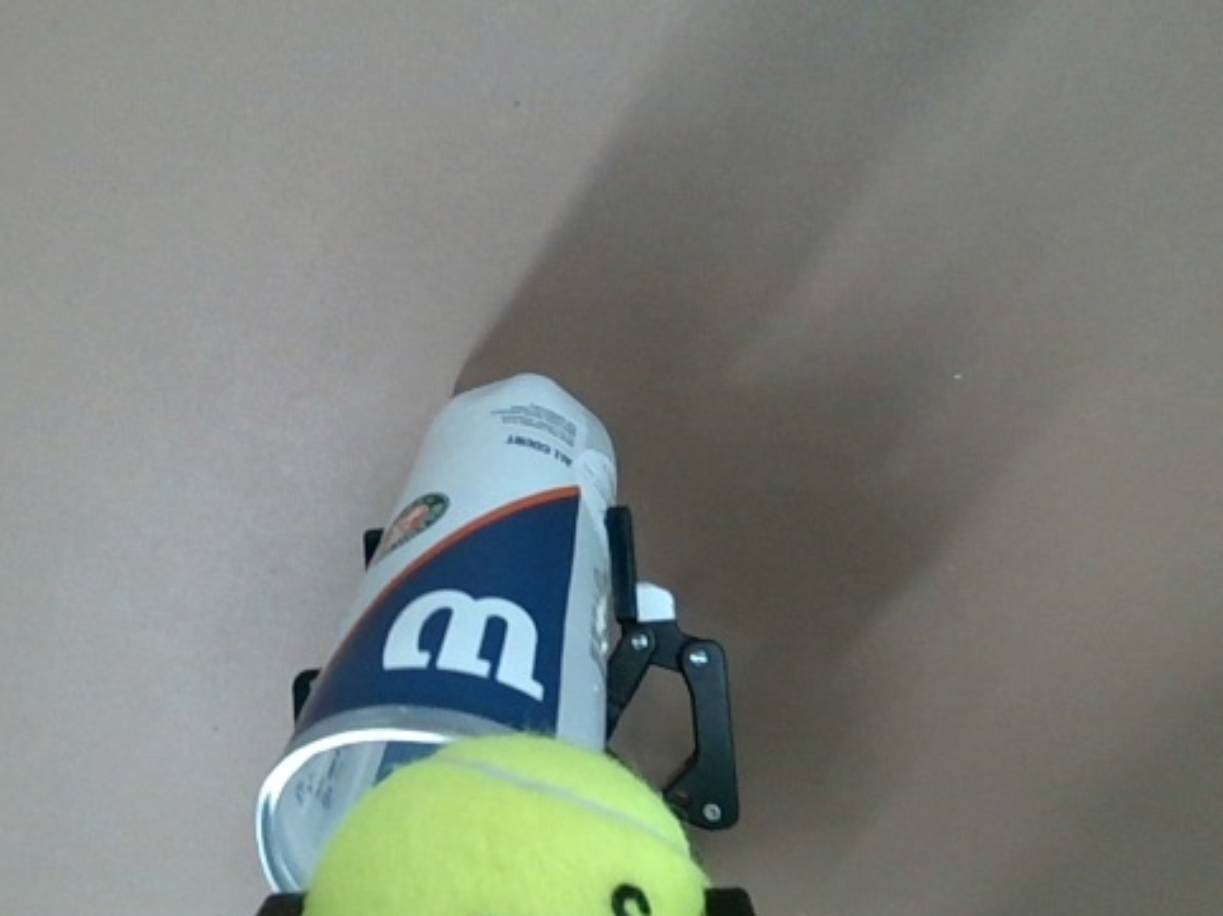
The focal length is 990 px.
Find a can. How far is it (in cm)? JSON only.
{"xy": [478, 625], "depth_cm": 20.9}
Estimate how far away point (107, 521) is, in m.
0.399
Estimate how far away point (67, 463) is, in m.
0.386
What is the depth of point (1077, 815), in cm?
48.5
